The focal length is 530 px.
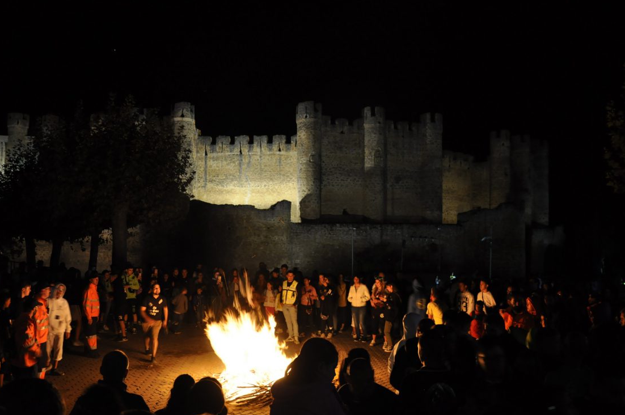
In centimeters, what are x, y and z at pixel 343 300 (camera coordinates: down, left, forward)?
(249, -83, 1430)

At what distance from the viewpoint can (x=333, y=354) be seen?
3.59 meters

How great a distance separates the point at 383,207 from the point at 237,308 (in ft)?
90.5

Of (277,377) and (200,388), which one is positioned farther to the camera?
(277,377)

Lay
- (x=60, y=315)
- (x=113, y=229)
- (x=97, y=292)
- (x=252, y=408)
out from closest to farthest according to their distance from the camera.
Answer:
(x=252, y=408) < (x=60, y=315) < (x=97, y=292) < (x=113, y=229)

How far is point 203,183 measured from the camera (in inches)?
1619

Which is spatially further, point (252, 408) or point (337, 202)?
point (337, 202)

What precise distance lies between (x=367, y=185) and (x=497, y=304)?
95.0ft

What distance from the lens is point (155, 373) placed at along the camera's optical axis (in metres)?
9.55

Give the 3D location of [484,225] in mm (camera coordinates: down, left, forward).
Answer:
(1115, -10433, 32302)

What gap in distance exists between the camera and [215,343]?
10.7m

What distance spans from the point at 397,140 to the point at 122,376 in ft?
126

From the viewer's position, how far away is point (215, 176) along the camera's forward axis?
4122cm

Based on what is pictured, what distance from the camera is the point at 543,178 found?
1798 inches

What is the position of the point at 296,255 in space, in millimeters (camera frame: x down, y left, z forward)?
(2572, 867, 28677)

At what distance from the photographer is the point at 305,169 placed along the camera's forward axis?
39.1 metres

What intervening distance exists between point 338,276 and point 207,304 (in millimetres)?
3746

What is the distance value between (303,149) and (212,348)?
2832 cm

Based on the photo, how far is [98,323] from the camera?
14368 millimetres

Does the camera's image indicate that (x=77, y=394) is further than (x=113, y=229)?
No

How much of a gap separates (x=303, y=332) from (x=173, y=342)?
337 centimetres

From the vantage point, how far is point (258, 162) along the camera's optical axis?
41.0m

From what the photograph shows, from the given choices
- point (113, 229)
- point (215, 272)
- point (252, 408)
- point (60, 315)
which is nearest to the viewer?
point (252, 408)
